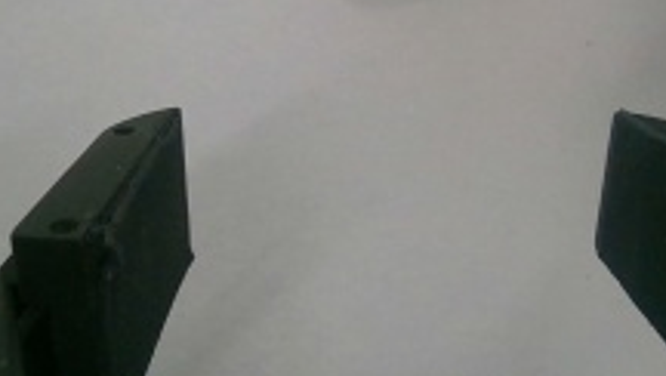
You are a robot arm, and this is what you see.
Q1. Along the viewing direction, how far away is the spot at pixel (599, 155) in cm?
A1. 22.6 centimetres.

Q2. I want to know how far the spot at pixel (94, 232) is from the camera. In cm, please.
A2. 7.0 centimetres.

Q3. For this image, determine the depth of the spot at pixel (20, 192). In cm, please.
A3. 15.3 centimetres.

Q4. depth from camera for the spot at pixel (198, 4)
In cm, please.
A4. 19.5 centimetres.

Q5. depth of the spot at pixel (497, 171)
In cm, please.
A5. 20.7 centimetres.

Q6. Distance from the spot at pixel (20, 192) to the spot at pixel (94, 232) in cm?
A6. 9.6 centimetres.

Q7. The spot at pixel (127, 371) is how far from the camera in cm?
A7. 7.8 centimetres.

Q8. Checking: how far is the spot at pixel (497, 171) from the spot at pixel (599, 155) in cm?
A8. 4.4 centimetres.

